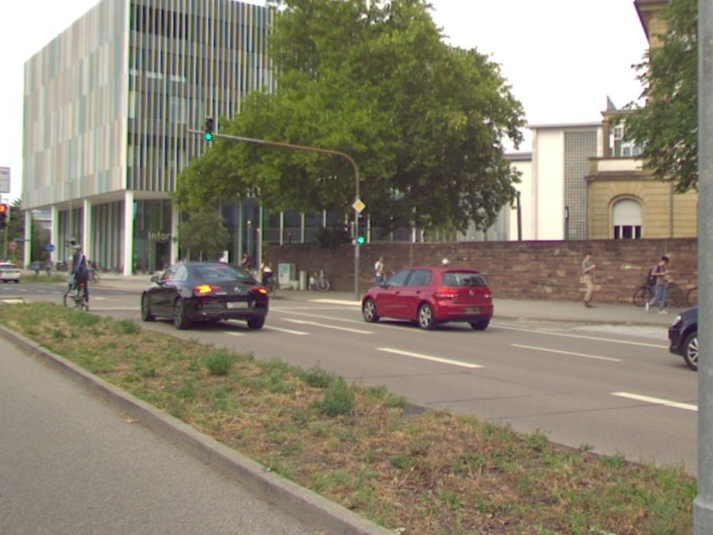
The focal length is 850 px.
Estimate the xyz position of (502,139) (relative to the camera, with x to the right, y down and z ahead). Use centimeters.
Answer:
(701, -596, 4022)

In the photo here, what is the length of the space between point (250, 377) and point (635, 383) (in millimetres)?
5003

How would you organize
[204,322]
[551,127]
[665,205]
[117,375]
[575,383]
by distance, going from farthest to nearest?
[551,127] → [665,205] → [204,322] → [575,383] → [117,375]

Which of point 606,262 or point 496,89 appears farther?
point 496,89

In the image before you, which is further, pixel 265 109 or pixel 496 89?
pixel 496 89

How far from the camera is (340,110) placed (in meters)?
39.4

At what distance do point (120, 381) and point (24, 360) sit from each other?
353 centimetres

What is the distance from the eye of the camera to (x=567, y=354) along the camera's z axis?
15.1 metres

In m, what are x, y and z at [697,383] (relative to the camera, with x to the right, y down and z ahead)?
(4.54, 1.52, 11.02)

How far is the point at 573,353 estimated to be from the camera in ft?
51.0

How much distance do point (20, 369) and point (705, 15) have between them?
33.3 ft

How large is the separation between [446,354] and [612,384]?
4122 mm

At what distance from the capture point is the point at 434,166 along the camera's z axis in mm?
39417

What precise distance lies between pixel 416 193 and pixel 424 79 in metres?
9.65

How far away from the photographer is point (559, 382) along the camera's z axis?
11037mm

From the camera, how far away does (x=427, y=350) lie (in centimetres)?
1545

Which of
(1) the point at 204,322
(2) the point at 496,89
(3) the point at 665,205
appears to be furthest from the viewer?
(3) the point at 665,205

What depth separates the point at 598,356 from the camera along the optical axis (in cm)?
1503

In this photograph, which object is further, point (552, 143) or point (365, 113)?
point (552, 143)

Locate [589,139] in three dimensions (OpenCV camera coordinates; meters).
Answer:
(19.62, -10.39, 69.91)

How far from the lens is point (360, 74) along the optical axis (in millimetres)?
40523

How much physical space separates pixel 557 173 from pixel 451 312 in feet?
180

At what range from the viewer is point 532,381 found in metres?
11.1
